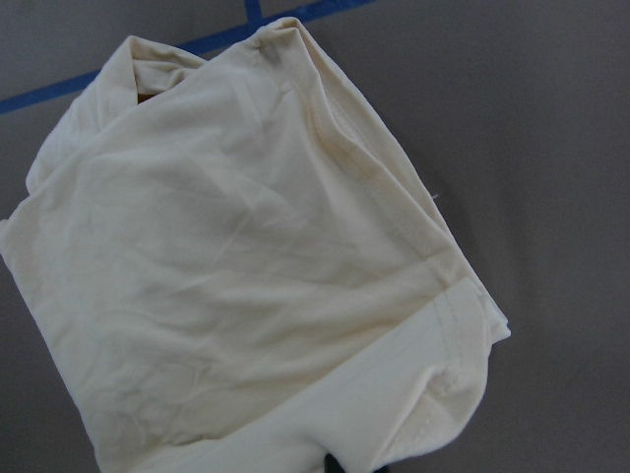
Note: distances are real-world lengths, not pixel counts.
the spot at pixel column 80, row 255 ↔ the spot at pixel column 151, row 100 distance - 0.119 m
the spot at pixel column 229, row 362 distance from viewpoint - 0.293 m
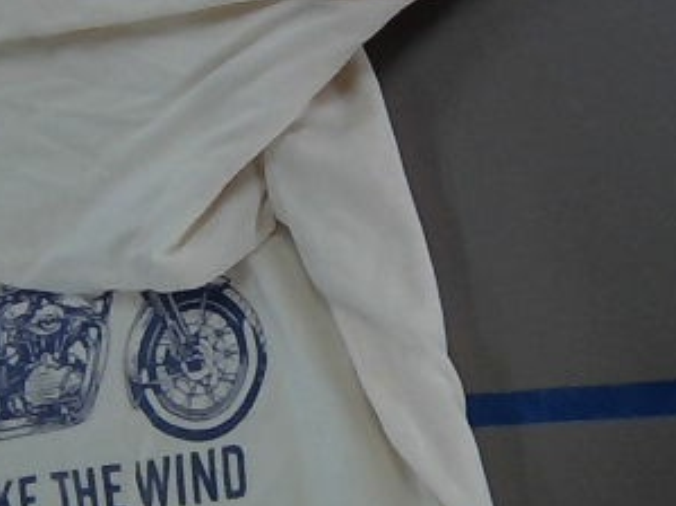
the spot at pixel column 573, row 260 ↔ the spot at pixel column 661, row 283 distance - 0.027 m
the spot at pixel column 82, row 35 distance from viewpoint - 0.381 m
